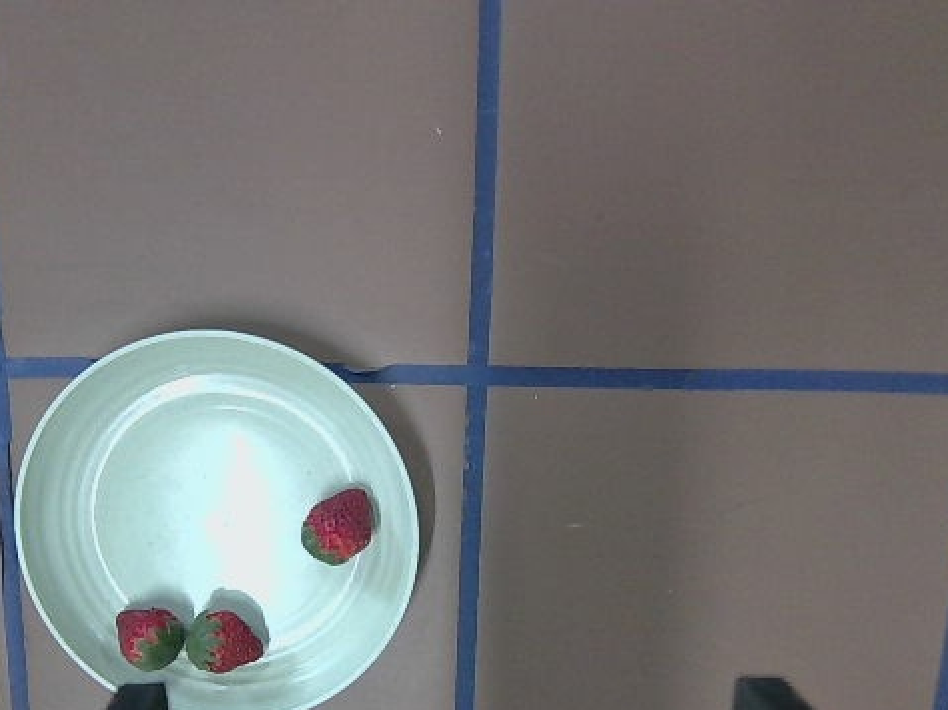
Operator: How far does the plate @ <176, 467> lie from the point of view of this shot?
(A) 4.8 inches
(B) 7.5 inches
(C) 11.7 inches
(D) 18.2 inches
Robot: (D) 18.2 inches
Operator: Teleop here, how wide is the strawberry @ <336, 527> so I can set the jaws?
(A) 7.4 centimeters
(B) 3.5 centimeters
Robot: (B) 3.5 centimeters
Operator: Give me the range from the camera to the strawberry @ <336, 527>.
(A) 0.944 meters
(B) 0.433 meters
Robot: (B) 0.433 meters
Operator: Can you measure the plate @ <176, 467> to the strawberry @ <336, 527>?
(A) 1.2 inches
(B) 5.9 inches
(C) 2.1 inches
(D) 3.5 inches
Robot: (D) 3.5 inches
